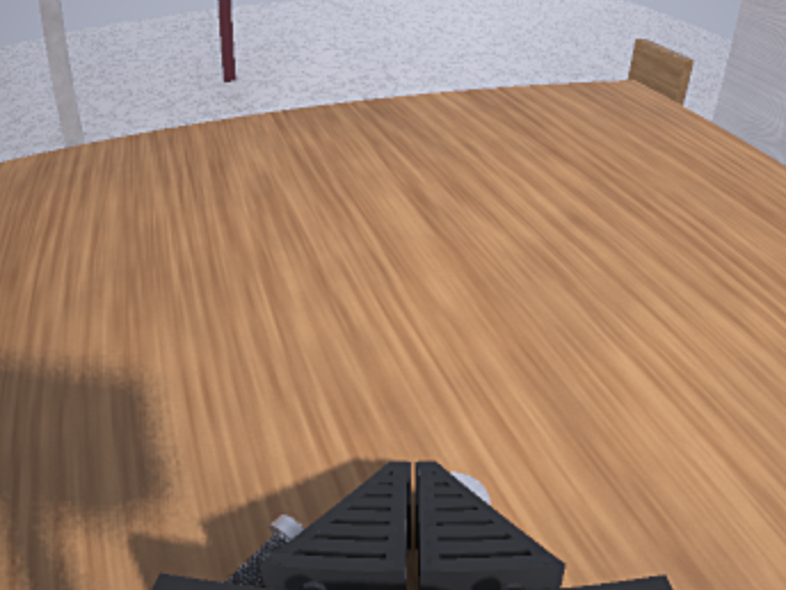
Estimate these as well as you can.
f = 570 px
**How much must you move, and which ways, to put your fingers on the bolt at pixel column 279, row 536? Round it. Spell it out.**
left by three centimetres, then down by one centimetre, then back by two centimetres

**Along the gripper's pointing direction, how far is the fingertip plane from the point at column 362, row 458? Round it. Spell it out.**
two centimetres

**In the wrist-mounted camera's frame, is an up or a down shift needed to point at the point at column 608, row 490?**
down

